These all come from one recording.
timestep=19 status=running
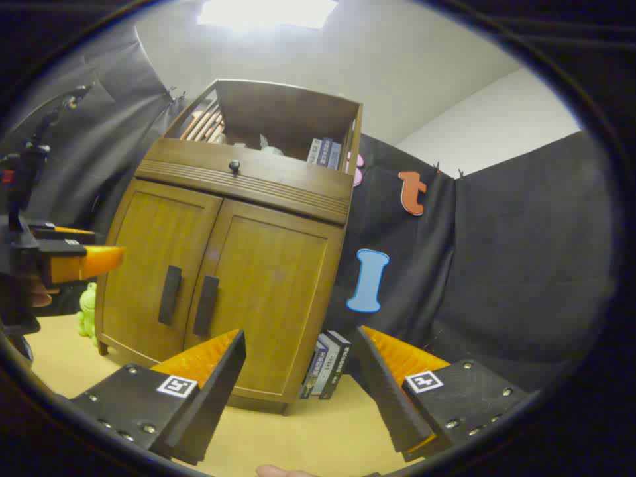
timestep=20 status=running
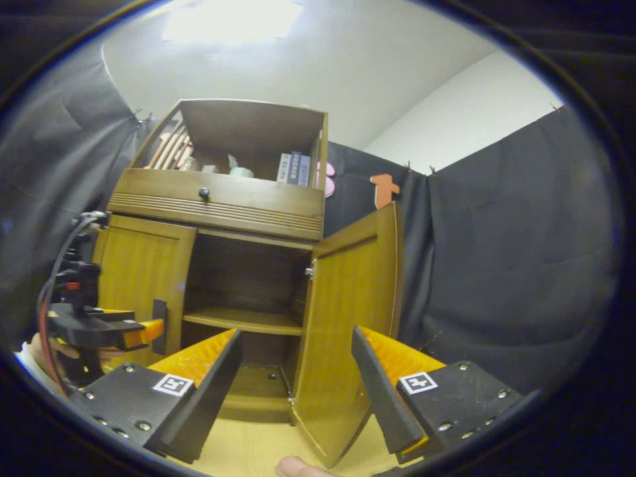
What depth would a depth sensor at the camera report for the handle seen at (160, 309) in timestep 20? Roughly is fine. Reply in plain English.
Approximately 12 inches.
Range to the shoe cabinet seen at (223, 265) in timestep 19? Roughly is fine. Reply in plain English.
It's roughly 16 inches from the lens.
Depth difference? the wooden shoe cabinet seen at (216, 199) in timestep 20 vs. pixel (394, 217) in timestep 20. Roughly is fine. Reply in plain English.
It's 8 inches deeper.
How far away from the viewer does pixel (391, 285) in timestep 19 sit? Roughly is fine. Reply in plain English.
It's roughly 36 inches from the lens.
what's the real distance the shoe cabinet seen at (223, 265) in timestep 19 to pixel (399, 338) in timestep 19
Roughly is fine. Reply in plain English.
It comes to 35 inches.
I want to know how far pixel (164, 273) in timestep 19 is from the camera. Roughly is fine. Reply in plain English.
14 inches.
